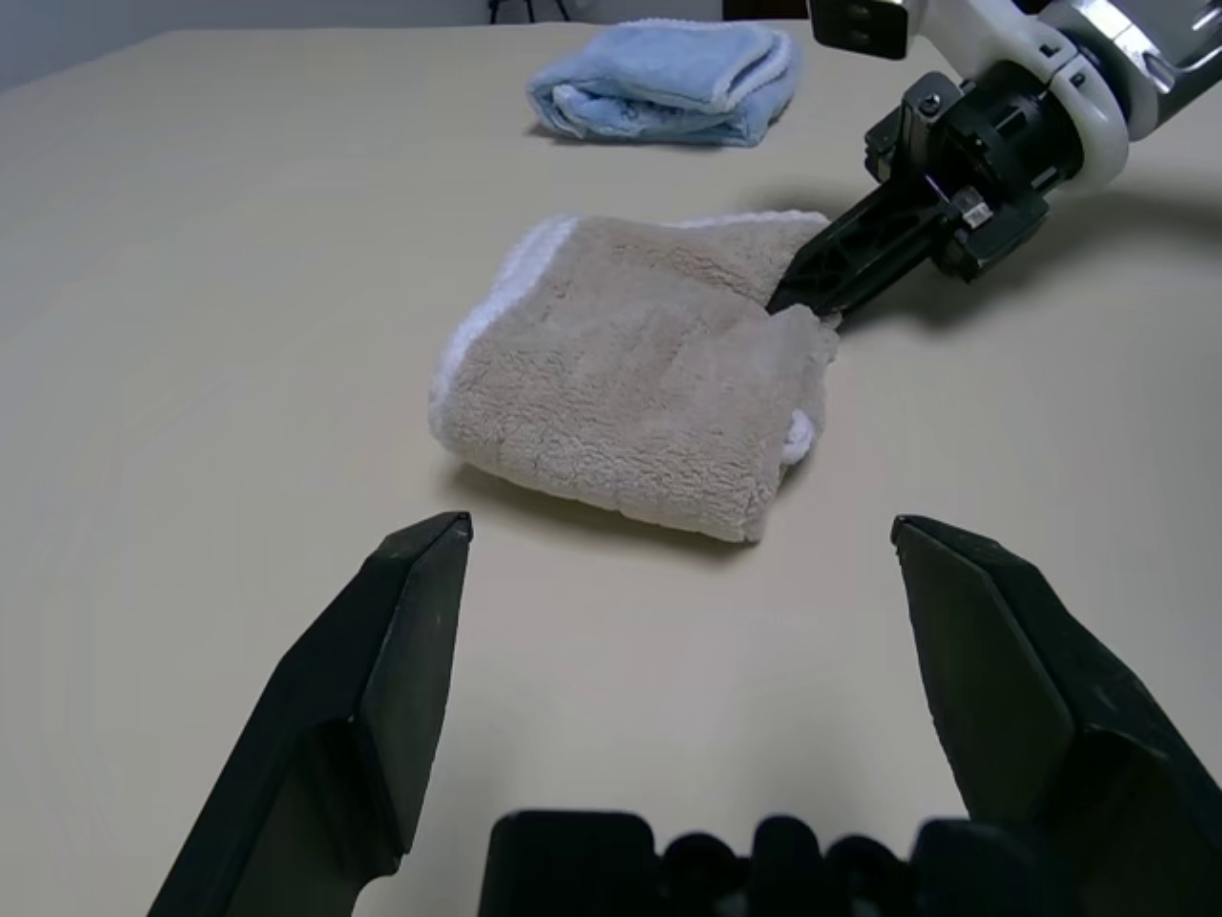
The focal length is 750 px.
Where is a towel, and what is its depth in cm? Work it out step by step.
Position in the image: (621, 377)
Opposite edges: (475, 309), (823, 389)
Size in the image = sqrt((823 - 475)^2 + (389 - 309)^2) = 357 px
Physical size ≈ 12.8 cm
Distance from the camera = focal length * physical size / size in the image = 750 * 12.8 / 357 = 26.9 cm
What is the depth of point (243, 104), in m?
0.708
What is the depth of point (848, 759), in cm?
18.4
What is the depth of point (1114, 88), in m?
0.265
